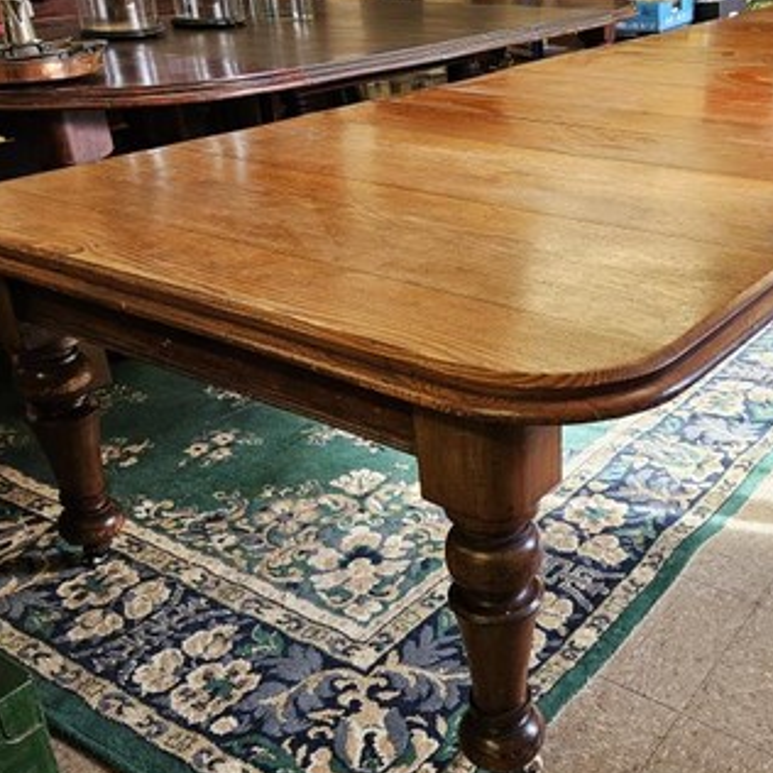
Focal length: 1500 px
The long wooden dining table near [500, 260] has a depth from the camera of 8.7 ft.
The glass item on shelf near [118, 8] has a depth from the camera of 16.0 ft.
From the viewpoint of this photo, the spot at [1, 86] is 12.8 ft away.
